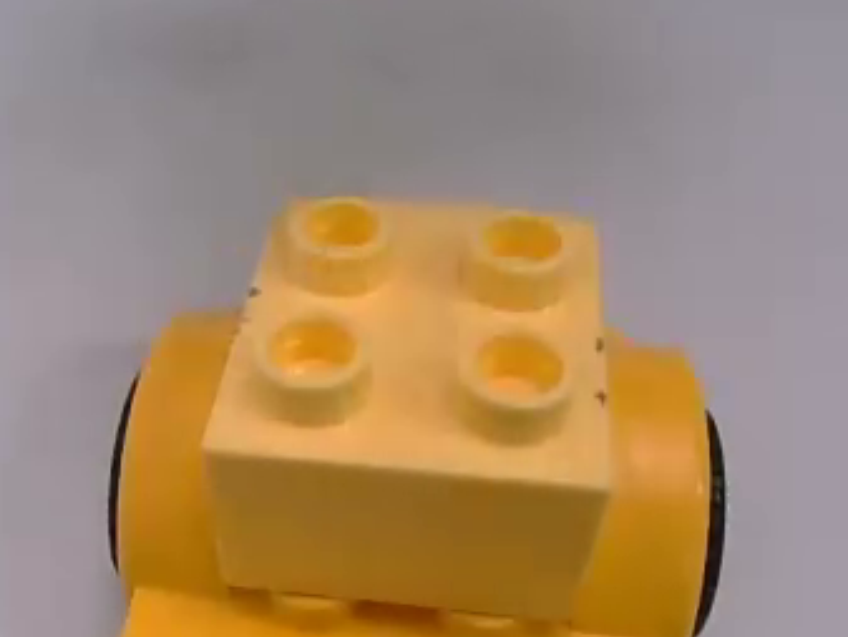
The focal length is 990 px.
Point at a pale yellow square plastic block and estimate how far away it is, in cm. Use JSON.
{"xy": [408, 441], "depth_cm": 7.7}
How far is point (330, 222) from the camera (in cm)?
9.1
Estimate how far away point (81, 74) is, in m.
0.185
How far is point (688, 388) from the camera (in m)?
0.096
